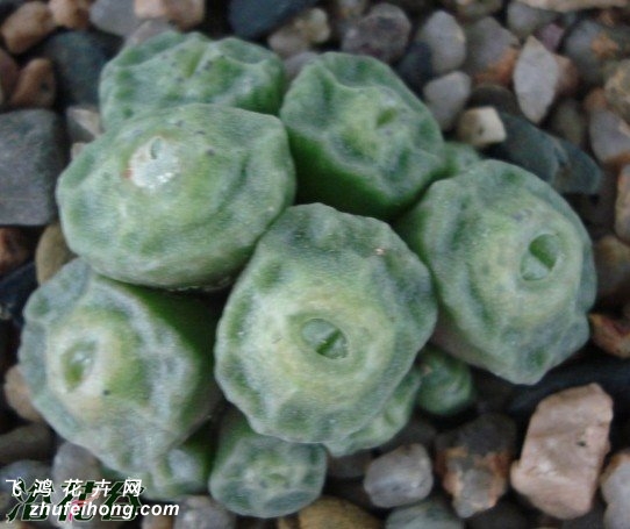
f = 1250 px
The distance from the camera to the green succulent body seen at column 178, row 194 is 0.063 m.
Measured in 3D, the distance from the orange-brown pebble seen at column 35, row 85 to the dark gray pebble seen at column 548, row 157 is 0.035 m.
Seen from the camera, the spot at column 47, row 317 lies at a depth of 0.069 m.
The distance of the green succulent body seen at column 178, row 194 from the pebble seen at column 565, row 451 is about 0.028 m.
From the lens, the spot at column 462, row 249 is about 0.068 m away.
